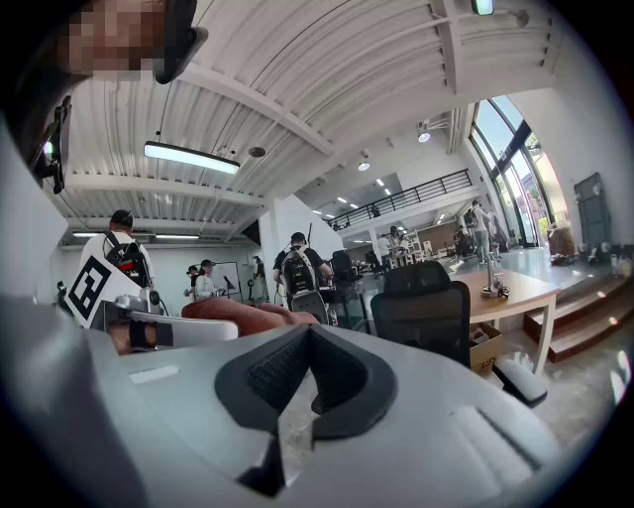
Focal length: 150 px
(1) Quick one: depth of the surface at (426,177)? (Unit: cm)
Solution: 513.6 centimetres.
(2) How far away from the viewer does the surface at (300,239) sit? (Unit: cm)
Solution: 181.5 centimetres or so.
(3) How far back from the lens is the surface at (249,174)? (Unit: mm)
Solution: Around 2564 millimetres.
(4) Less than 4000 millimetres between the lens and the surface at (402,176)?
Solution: No
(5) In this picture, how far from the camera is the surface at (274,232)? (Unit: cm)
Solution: 307.1 centimetres.
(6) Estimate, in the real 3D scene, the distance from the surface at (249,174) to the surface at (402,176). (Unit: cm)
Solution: I get 640.5 centimetres.
